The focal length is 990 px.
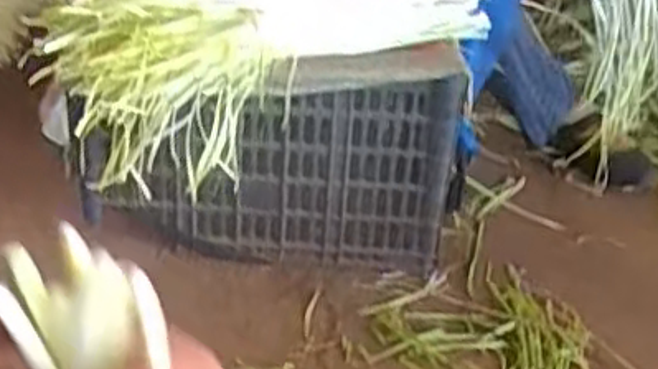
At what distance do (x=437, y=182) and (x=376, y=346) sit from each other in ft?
0.770

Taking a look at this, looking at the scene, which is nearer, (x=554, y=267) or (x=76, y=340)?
(x=76, y=340)

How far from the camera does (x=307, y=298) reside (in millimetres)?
1332

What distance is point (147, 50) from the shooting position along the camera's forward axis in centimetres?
114.8

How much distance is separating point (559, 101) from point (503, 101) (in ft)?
0.307

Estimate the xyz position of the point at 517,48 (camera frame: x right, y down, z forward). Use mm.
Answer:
(278, -201, 1488)

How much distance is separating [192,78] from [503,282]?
19.75 inches

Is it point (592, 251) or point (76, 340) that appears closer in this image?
point (76, 340)

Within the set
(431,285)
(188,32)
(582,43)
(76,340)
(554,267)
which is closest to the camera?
(76,340)

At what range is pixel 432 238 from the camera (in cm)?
133.1

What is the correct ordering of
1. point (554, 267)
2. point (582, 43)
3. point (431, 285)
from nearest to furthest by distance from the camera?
point (431, 285), point (554, 267), point (582, 43)

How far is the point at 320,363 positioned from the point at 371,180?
25.3cm

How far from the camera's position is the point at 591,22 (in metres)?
1.704

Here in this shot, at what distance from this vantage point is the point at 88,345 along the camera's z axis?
250 mm

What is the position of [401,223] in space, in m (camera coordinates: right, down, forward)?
(0.097, 0.052, 1.327)

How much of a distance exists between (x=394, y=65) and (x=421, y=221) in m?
0.218

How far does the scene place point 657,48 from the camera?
1.850m

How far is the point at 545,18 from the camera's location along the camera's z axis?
1841 millimetres

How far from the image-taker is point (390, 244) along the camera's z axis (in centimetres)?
133.2

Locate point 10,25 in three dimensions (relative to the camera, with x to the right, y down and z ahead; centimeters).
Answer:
(-49.7, -24.9, 152.9)

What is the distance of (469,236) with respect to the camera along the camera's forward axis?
1.469 meters

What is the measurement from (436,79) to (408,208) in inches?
7.33
